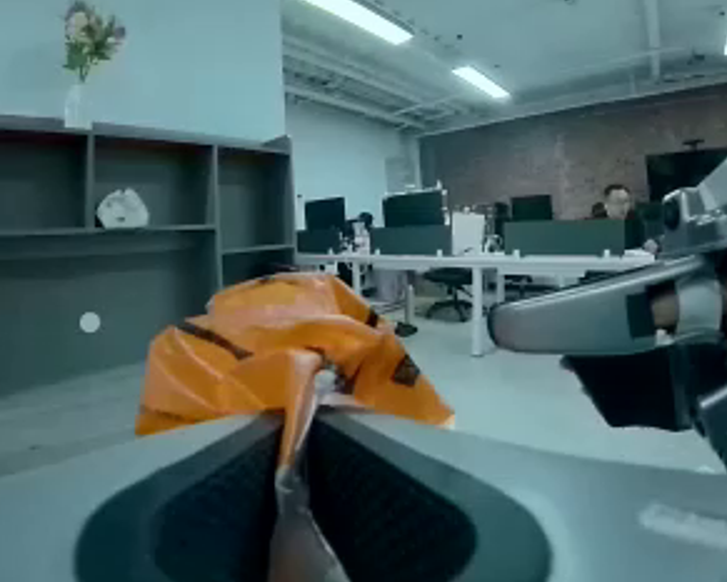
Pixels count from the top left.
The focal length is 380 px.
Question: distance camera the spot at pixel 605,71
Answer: 4.20m

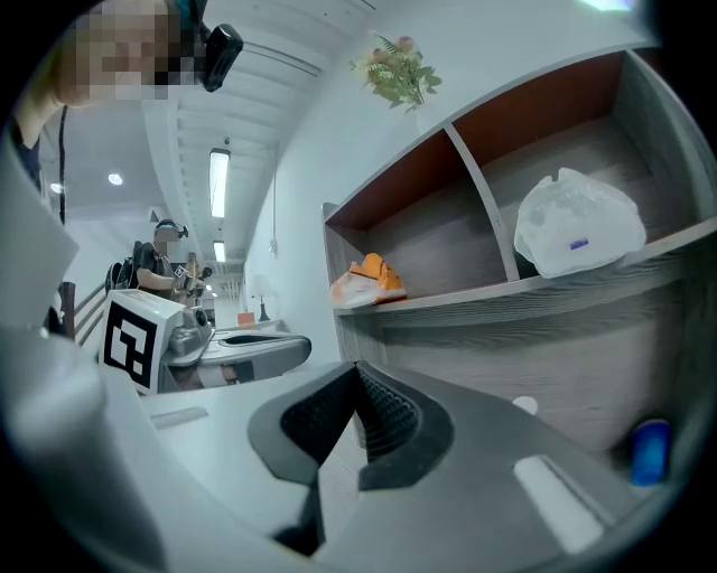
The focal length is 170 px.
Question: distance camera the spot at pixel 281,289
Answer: 1.15m

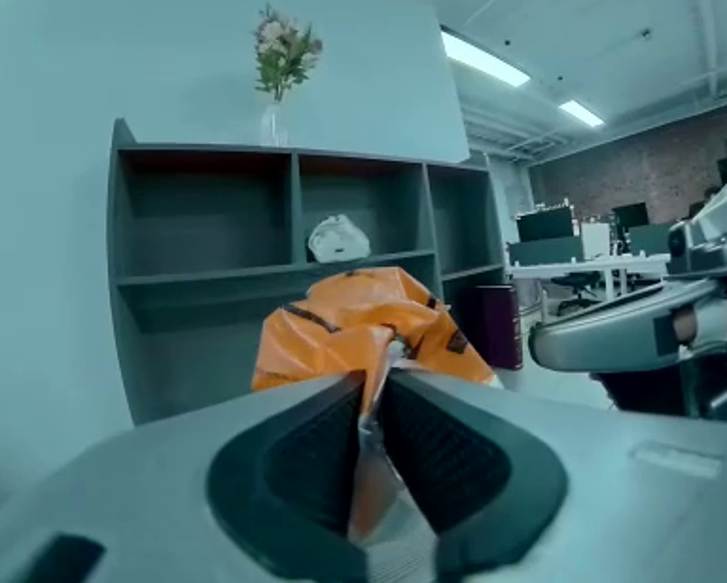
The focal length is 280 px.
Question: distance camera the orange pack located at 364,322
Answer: 0.13m

